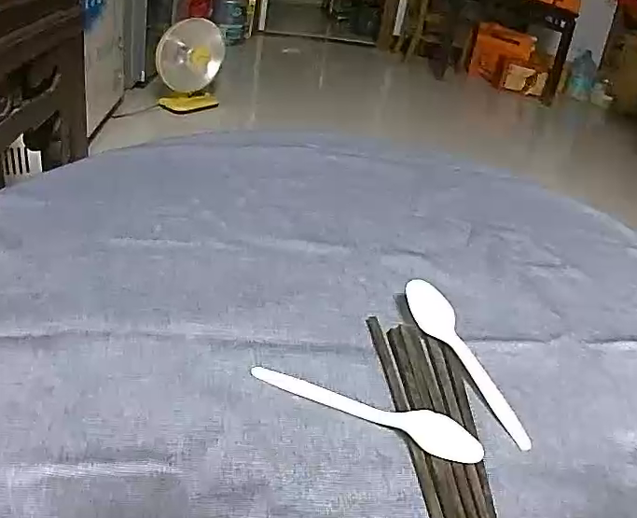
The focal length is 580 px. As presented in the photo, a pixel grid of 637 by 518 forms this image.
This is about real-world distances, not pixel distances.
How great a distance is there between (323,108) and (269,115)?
12.57 inches

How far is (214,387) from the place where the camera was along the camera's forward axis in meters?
0.33

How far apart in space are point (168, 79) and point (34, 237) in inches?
86.56

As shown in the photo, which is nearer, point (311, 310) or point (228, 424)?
point (228, 424)

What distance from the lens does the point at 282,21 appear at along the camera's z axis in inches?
179.35

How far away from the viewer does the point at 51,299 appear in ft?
1.25

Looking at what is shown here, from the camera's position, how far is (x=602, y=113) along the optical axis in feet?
13.67

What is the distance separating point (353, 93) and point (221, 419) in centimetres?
302.9

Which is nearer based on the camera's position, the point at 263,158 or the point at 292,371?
the point at 292,371

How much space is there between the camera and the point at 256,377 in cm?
34.3

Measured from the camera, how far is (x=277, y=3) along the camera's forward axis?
476.2cm

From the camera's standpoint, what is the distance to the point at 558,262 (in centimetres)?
53.5

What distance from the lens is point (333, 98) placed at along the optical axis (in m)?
3.00

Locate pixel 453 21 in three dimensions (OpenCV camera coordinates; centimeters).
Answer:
(97.5, -182.2, 397.5)

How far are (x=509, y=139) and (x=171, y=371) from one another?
2946 mm

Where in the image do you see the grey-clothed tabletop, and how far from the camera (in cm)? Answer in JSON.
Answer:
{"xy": [101, 323], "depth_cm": 36.6}

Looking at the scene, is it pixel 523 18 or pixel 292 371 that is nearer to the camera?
pixel 292 371

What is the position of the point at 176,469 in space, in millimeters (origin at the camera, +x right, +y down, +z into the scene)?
(-75, 107, 277)
